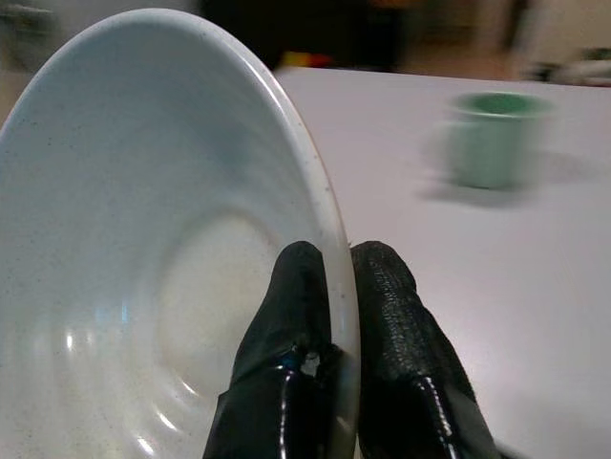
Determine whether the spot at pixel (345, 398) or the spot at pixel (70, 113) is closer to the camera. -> spot at pixel (345, 398)
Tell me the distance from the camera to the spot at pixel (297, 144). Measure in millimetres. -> 71
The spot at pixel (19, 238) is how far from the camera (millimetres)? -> 143
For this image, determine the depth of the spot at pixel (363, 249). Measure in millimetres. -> 80
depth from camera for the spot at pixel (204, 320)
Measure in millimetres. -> 137
